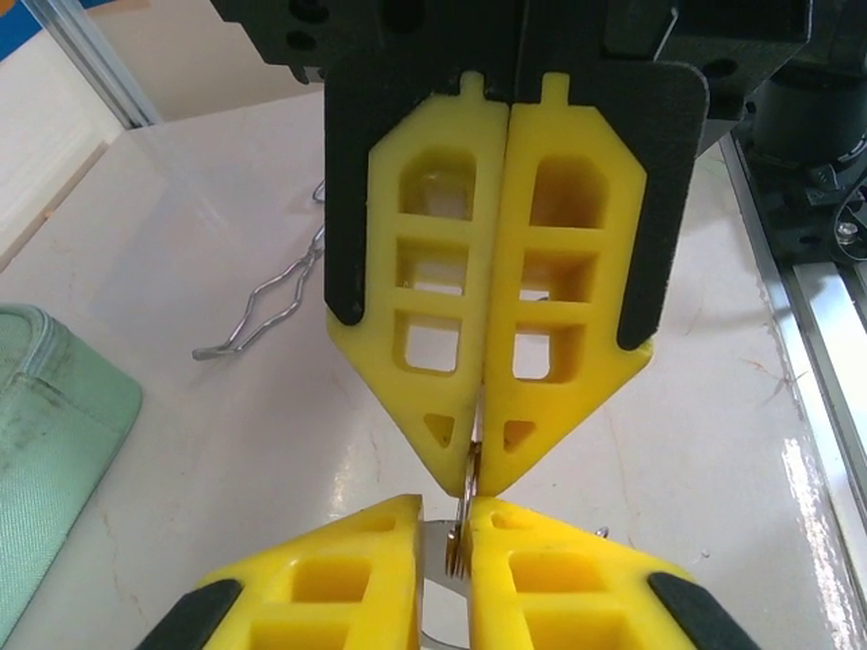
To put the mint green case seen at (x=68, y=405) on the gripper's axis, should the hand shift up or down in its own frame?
Shift down.
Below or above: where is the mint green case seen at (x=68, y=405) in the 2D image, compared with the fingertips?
In the 2D image, the mint green case seen at (x=68, y=405) is above the fingertips.
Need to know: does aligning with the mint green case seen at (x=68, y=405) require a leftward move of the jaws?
yep
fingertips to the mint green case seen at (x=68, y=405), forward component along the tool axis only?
Roughly 20.0 centimeters ahead of the tips.
